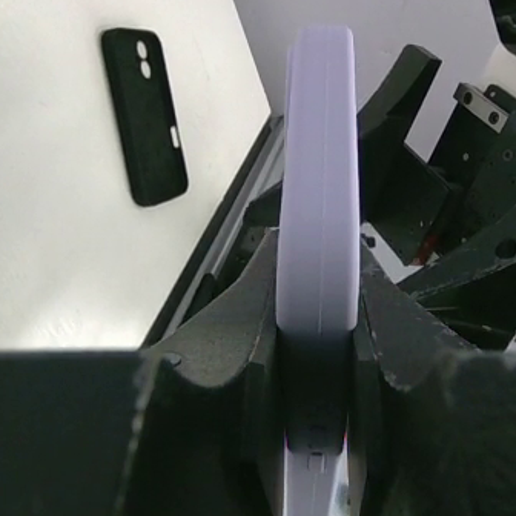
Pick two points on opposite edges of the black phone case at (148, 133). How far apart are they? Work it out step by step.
True span: about 14.8 cm
Edges: (128, 30), (162, 202)
Apparent span = sqrt((162 - 128)^2 + (202 - 30)^2) = 175 px
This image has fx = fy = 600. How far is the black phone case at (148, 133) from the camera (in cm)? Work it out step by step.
Distance = focal length * true span / apparent span = 600 * 14.8 / 175 = 50.7 cm
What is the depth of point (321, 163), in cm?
10.2
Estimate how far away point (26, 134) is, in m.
0.389
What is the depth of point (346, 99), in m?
0.111
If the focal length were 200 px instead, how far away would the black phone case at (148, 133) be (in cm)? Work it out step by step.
Distance = focal length * true span / apparent span = 200 * 14.8 / 175 = 16.9 cm
